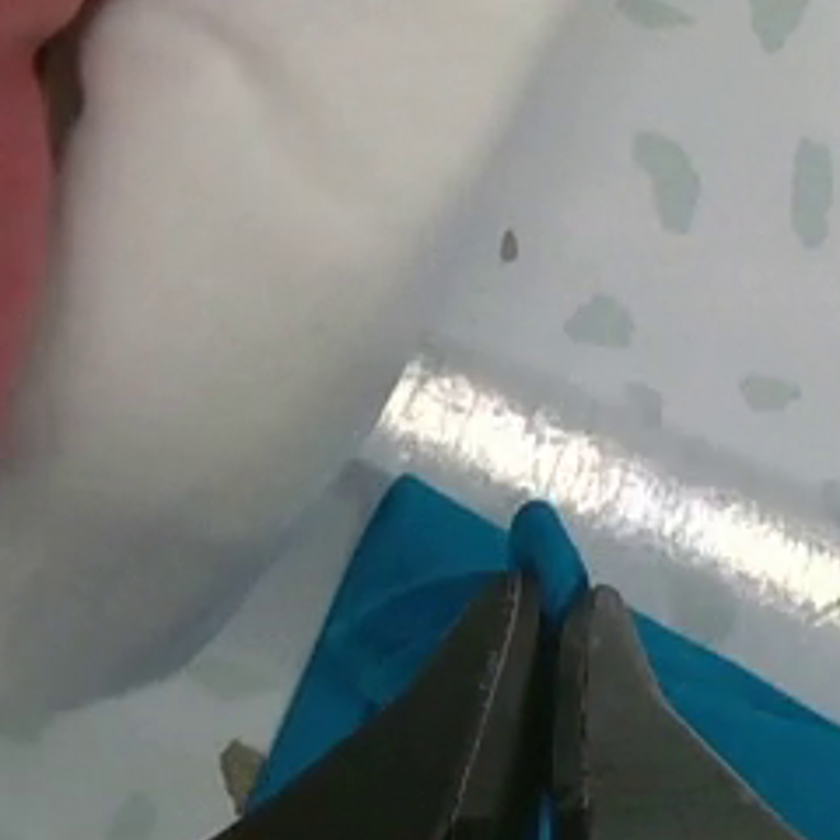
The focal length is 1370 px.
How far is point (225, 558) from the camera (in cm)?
14.1
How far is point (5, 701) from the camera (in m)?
0.129
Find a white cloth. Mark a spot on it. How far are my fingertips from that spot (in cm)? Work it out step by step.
Where the fingertips would meet: pixel (552, 611), depth ≈ 14.8 cm
White cloth: pixel (306, 92), depth ≈ 13.2 cm
Ahead = object depth - fingertip depth = 13.2 - 14.8 = -1.6 cm
Right of the fingertips ≈ -2.3 cm
Down from the fingertips ≈ -5.3 cm
Straight-line distance = √(ahead² + right² + down²) = √((-1.6)² + (-2.3)² + (-5.3)²) = 6.0 cm
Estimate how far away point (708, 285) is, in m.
0.241
